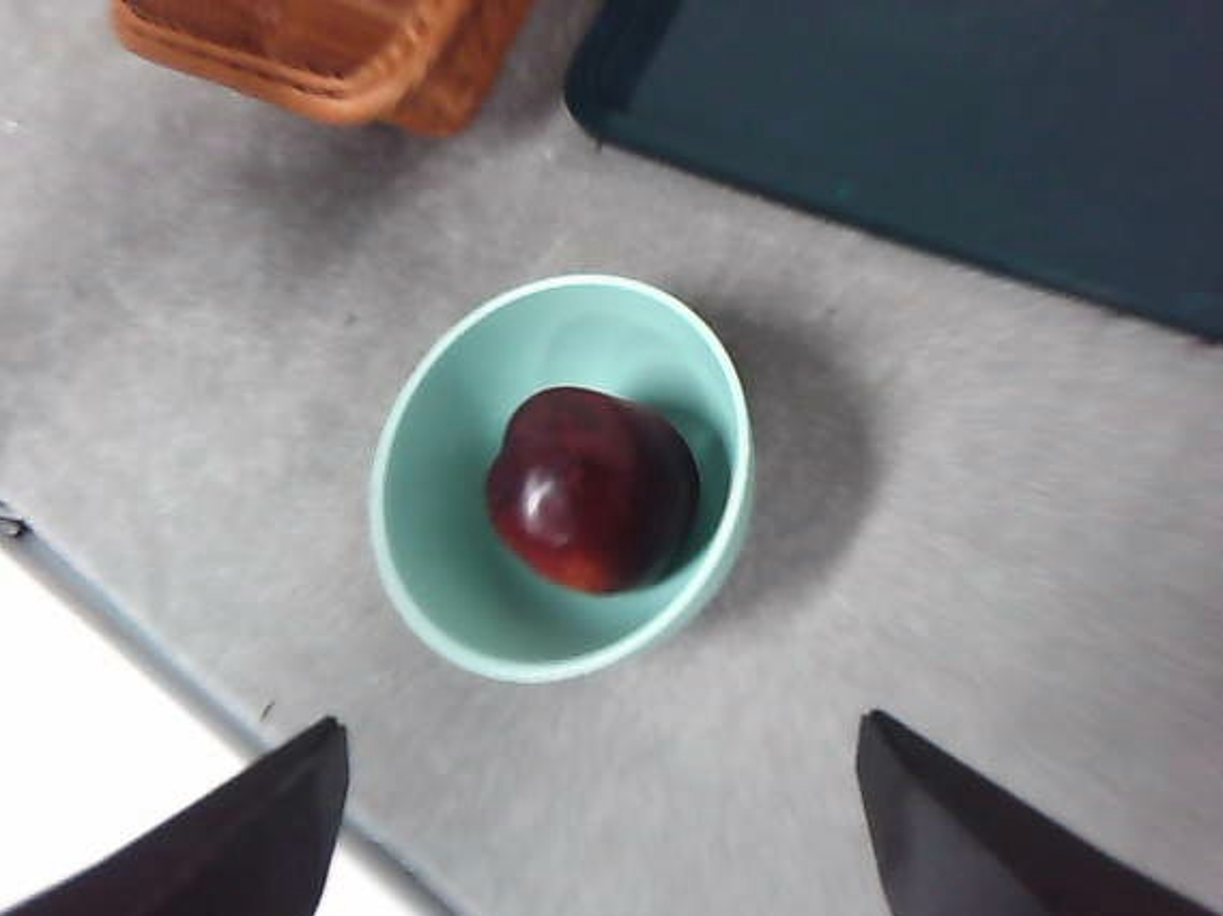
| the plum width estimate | 0.063 m. |
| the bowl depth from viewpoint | 0.316 m. |
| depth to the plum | 0.263 m. |
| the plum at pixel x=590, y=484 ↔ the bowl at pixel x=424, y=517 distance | 0.077 m. |
